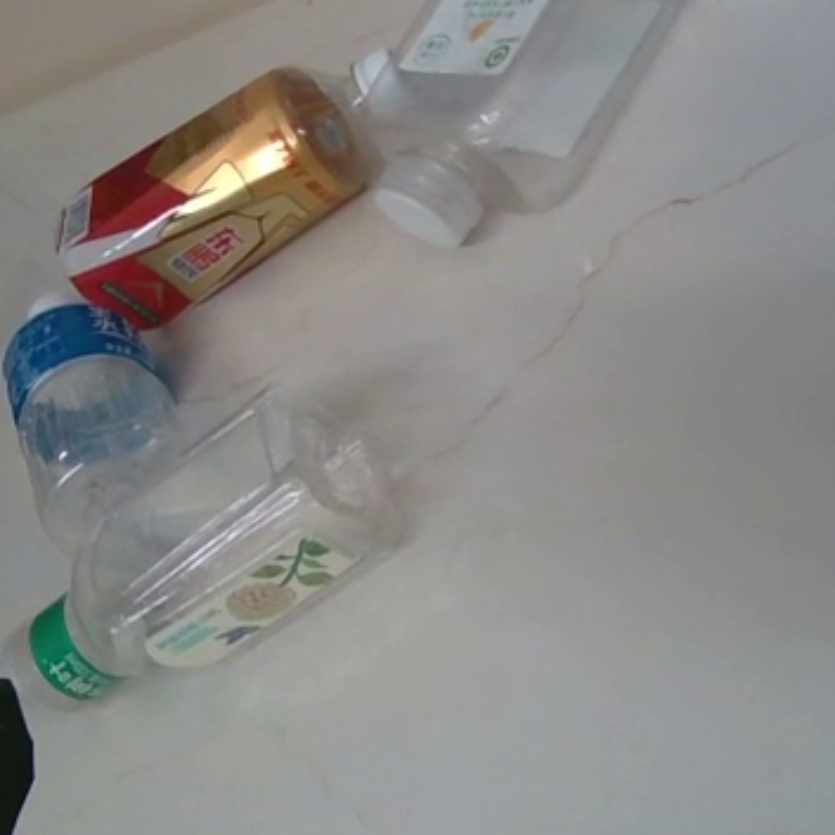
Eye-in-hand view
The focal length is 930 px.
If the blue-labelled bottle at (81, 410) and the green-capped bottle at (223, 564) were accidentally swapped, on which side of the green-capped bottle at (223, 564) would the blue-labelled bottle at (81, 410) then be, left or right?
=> right
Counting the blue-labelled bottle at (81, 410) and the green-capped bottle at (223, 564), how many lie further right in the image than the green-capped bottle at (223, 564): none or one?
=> none
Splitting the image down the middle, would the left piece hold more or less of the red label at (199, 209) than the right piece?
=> more
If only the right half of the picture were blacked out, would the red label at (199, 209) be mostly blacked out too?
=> no
